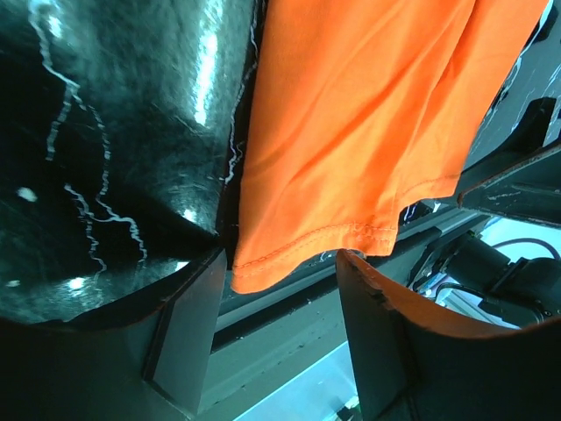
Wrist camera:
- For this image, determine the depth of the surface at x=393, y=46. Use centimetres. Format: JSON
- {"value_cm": 13.1}
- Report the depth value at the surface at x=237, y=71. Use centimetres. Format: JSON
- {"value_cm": 10.5}
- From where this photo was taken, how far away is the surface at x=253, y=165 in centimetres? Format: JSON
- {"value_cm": 12.5}
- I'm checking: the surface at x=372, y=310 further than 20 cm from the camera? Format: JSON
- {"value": false}
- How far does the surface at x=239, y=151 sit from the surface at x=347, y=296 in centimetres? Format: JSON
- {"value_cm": 6.8}
